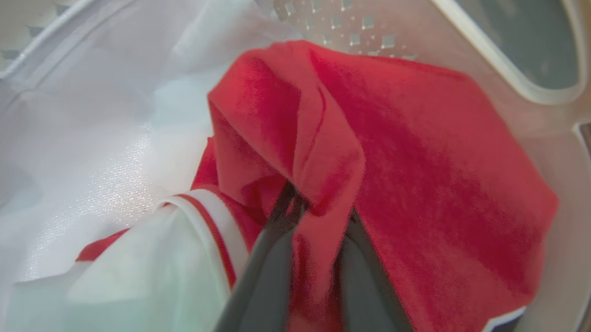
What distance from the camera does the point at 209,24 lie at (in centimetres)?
13.7

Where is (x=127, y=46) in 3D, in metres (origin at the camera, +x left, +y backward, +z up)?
(0.080, -0.134, 0.058)

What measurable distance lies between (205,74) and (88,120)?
6.6 cm

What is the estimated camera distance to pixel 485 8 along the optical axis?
0.287ft

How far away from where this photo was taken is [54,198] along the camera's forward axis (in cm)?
14.5

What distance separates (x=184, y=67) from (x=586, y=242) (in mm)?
202

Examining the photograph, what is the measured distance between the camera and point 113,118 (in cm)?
15.2

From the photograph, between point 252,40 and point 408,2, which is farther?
point 252,40

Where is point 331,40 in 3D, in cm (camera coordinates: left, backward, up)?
(-2.0, -14.6, 6.7)

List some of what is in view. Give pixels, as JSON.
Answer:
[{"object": "red clothing", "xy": [426, 156]}]

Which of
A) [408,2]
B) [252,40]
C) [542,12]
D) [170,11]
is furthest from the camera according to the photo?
[252,40]

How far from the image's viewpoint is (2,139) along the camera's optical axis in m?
0.118

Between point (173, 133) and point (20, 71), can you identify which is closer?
point (20, 71)

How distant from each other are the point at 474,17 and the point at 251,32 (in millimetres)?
103

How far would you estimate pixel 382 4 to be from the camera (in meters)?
0.109

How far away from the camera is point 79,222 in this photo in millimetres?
152

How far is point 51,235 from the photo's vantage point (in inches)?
5.76

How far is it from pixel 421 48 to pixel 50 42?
0.153 metres
